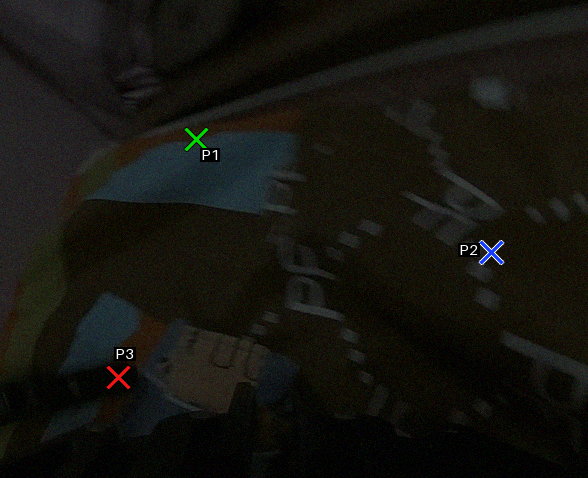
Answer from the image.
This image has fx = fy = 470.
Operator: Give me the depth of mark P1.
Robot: Depth: 0.316 m.
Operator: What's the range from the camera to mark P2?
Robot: Close to 0.146 m.
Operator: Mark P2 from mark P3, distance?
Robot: I'd say 0.175 m.
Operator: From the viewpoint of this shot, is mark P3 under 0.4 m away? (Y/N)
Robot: Y.
